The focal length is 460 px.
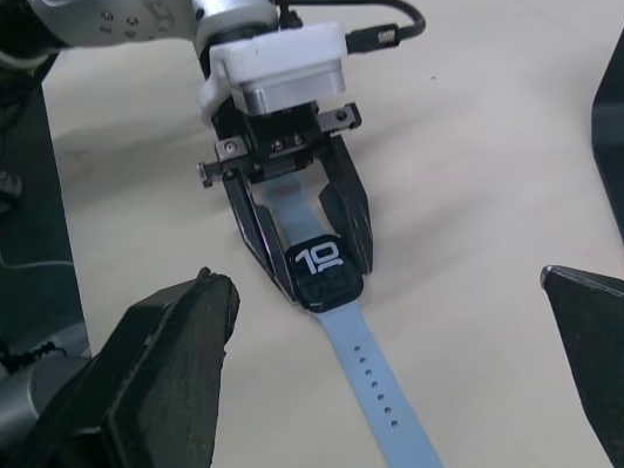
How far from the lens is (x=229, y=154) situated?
23.5cm

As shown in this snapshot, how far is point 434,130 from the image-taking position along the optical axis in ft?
0.959

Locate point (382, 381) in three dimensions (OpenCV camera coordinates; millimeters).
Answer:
(32, 66, 203)

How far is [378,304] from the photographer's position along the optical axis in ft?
0.741

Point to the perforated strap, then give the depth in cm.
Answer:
(384, 408), 19.7 cm

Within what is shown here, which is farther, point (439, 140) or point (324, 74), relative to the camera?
point (439, 140)

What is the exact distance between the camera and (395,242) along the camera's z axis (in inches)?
9.69

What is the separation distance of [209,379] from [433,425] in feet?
0.448

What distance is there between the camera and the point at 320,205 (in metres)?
0.267

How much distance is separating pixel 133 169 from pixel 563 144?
0.277 m

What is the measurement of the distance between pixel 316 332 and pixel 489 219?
0.111 m

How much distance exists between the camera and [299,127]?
23.7cm

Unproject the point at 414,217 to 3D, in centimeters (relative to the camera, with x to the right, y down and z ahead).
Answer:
(5.7, -0.9, 25.4)

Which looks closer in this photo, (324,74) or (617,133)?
(324,74)

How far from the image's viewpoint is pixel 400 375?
0.668ft

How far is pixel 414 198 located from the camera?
262 mm

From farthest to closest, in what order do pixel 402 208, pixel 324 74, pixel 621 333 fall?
pixel 402 208 → pixel 324 74 → pixel 621 333

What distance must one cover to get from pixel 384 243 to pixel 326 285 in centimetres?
4.4
